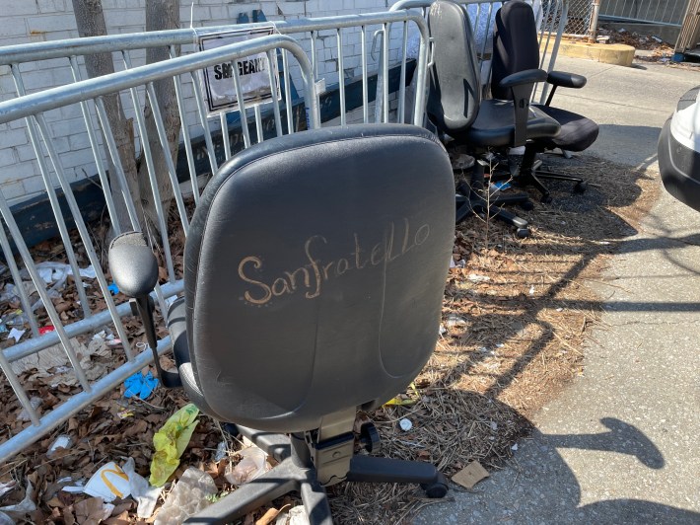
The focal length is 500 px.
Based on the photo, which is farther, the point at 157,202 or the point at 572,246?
the point at 572,246

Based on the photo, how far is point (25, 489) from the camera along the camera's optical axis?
1943 millimetres

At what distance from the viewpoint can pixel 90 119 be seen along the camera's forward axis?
1.84 metres

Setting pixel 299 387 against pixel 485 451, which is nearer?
pixel 299 387

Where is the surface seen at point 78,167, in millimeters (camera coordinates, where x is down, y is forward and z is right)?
(-652, 3449, -1861)

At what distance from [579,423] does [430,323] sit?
130 centimetres

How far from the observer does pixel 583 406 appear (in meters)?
2.31

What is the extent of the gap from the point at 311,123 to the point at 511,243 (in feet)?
6.39

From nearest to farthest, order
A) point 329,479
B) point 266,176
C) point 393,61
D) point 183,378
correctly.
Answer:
1. point 266,176
2. point 183,378
3. point 329,479
4. point 393,61

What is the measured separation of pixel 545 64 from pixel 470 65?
6.08 meters

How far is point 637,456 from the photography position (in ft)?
6.80

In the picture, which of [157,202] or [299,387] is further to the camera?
[157,202]

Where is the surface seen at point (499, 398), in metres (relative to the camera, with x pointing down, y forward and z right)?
(0.63, 2.35, 0.70)

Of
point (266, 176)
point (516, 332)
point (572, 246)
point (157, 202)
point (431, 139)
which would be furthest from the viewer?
point (572, 246)

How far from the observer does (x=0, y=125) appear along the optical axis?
306cm

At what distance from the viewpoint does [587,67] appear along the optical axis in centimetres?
871

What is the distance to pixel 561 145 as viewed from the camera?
12.7ft

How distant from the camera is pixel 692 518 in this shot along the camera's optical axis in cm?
183

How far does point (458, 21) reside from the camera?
3.17 metres

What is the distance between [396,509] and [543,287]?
183cm

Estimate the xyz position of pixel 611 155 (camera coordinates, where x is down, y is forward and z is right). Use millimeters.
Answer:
(-1104, 5195, 2702)

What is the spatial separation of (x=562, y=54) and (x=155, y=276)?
10.2 meters

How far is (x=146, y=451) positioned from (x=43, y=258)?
1835 millimetres
